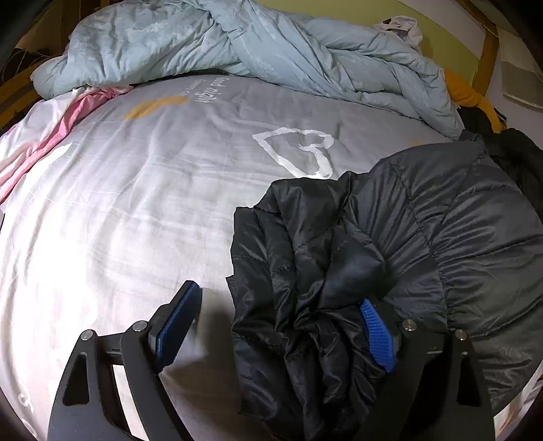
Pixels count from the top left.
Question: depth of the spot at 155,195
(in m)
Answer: about 0.158 m

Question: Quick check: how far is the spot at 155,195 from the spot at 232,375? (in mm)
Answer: about 148 mm

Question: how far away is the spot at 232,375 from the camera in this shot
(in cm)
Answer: about 8.9 cm

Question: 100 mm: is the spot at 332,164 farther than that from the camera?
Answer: yes

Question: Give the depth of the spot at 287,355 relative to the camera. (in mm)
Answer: about 76 mm

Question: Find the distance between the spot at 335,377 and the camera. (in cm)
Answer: about 6.7 cm

